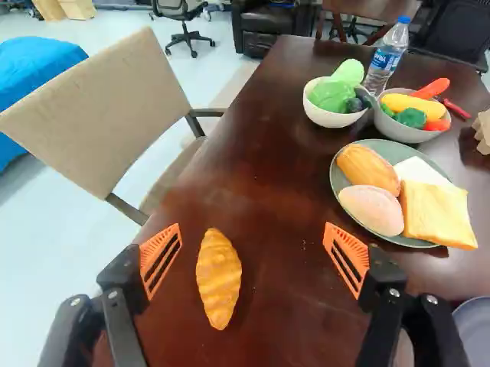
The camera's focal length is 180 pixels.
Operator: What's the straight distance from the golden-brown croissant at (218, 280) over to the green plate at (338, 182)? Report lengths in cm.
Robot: 30.1 cm
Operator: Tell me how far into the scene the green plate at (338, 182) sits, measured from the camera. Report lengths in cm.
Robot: 38.8 cm
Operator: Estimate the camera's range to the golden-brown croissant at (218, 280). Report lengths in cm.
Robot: 26.0 cm
